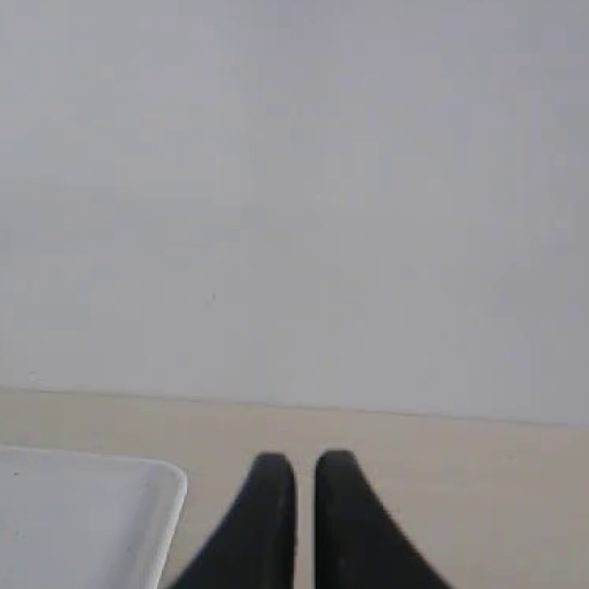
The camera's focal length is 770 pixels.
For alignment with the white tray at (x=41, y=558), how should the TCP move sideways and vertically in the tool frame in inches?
6.2 in left, 9.3 in down
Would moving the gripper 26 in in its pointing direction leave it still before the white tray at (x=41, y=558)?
No
